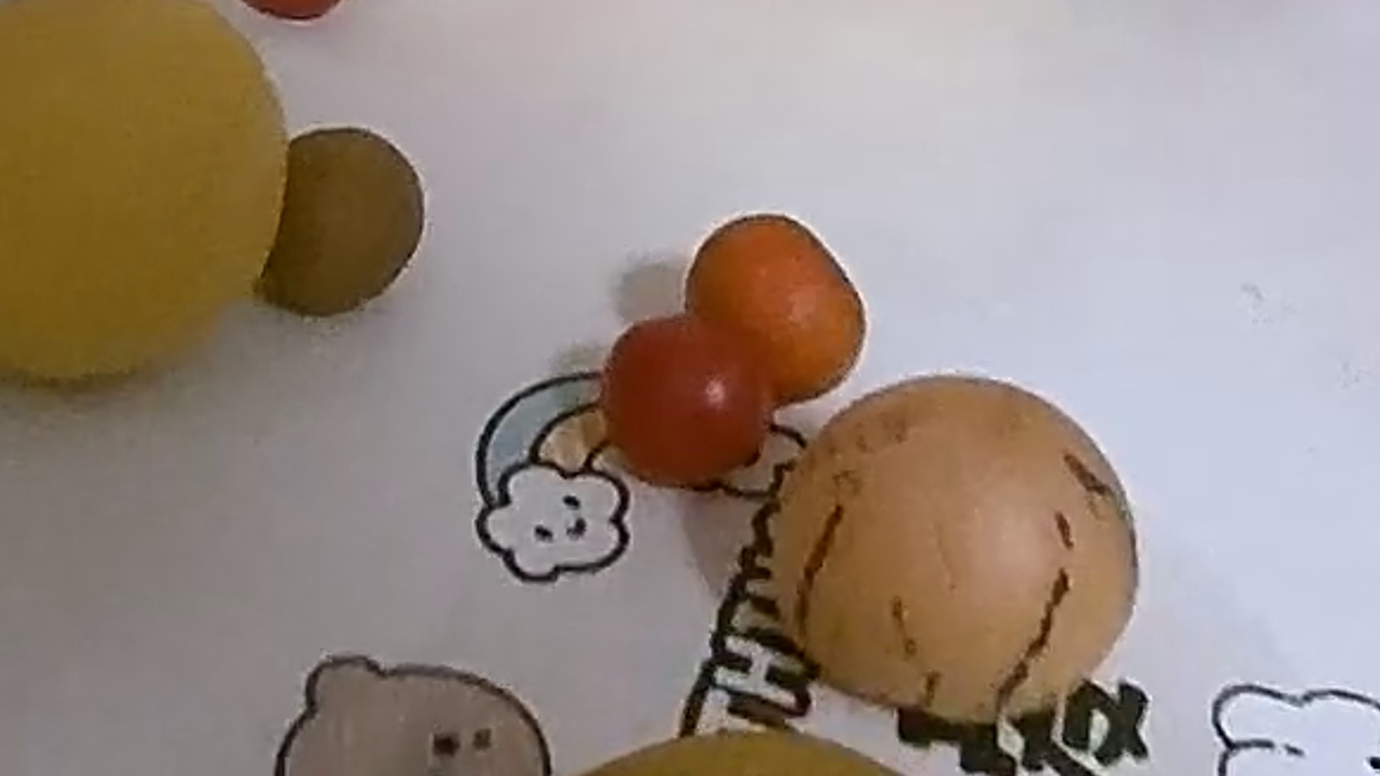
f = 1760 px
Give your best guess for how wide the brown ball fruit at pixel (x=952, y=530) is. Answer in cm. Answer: About 5 centimetres.
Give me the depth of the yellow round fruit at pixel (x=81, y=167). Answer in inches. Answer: Depth: 8 inches.
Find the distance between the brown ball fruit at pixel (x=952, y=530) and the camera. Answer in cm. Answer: Its depth is about 22 centimetres.
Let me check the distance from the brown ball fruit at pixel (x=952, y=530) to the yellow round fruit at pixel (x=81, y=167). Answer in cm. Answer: That's roughly 12 centimetres.
